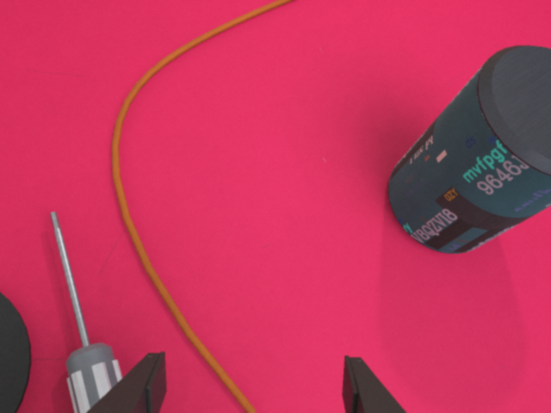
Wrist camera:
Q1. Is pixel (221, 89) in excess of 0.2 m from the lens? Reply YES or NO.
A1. YES

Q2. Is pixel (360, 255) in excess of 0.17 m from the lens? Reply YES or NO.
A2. YES

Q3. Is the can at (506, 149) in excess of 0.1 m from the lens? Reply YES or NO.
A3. YES

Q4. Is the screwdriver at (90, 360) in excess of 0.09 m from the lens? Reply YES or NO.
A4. YES

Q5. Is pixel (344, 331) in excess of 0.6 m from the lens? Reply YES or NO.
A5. NO

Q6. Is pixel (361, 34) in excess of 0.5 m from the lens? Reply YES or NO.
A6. NO

